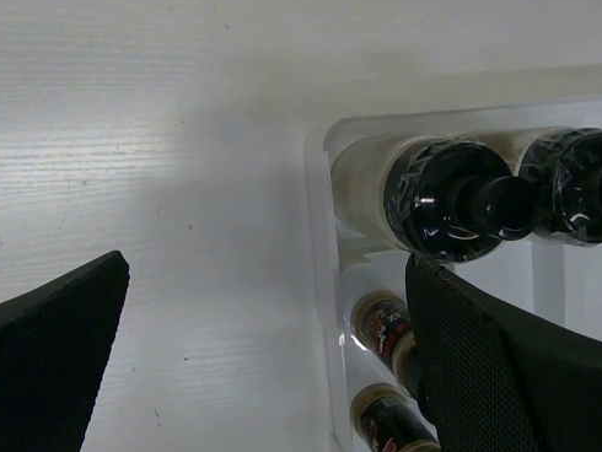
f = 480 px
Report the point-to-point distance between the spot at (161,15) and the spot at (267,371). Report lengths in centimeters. 23.7
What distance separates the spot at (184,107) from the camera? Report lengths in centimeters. 29.1
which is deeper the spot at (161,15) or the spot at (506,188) spot at (161,15)
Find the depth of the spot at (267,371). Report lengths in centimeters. 32.8
